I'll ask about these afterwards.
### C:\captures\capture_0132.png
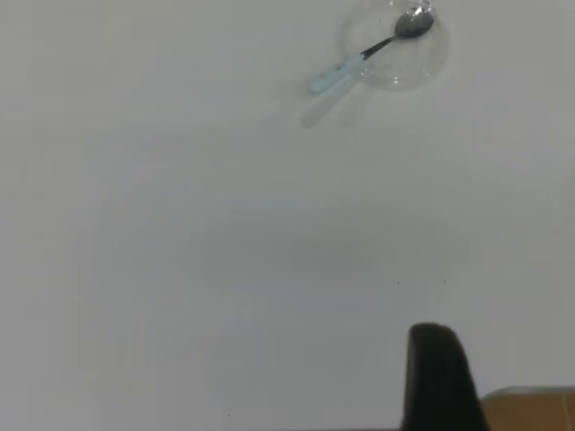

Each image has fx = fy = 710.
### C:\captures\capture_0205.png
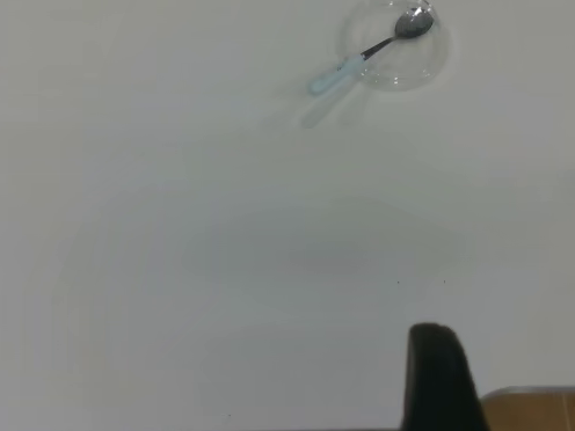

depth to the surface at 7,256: 506mm
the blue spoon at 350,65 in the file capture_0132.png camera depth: 559mm
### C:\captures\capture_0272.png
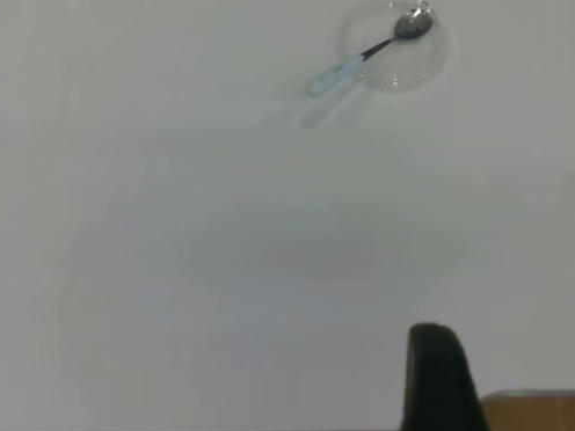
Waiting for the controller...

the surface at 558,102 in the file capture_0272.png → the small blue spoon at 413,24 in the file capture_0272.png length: 130mm
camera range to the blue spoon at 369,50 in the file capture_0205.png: 564mm
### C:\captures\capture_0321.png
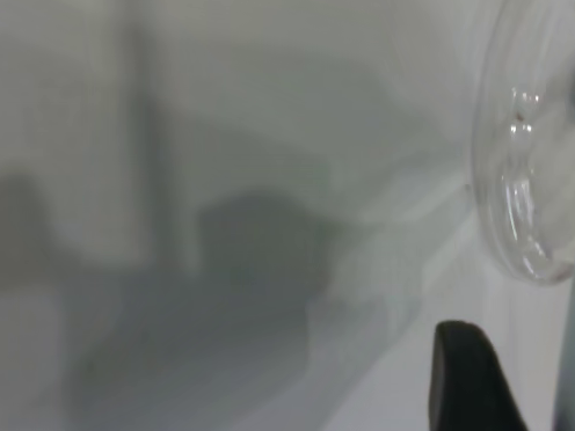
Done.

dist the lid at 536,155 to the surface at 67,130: 133mm
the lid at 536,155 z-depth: 183mm
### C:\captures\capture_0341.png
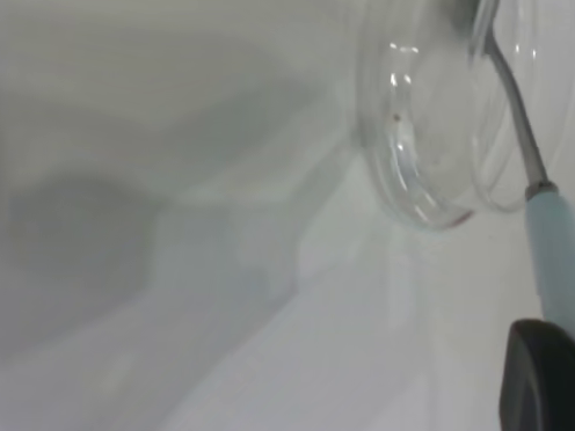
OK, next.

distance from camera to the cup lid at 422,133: 194mm
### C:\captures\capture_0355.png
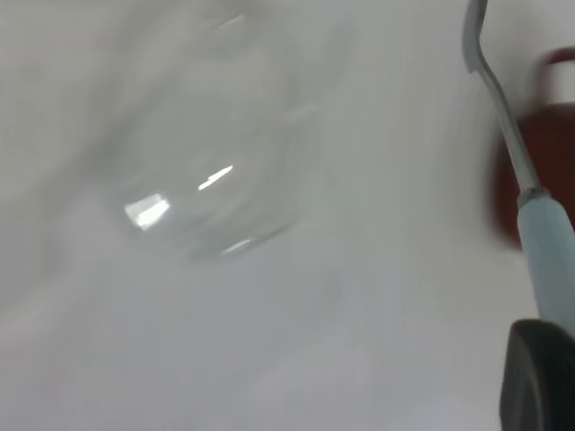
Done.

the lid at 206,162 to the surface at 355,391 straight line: 149mm
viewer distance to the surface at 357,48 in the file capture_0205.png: 569mm
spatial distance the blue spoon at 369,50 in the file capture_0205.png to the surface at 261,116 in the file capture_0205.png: 103mm
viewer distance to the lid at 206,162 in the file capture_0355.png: 252mm
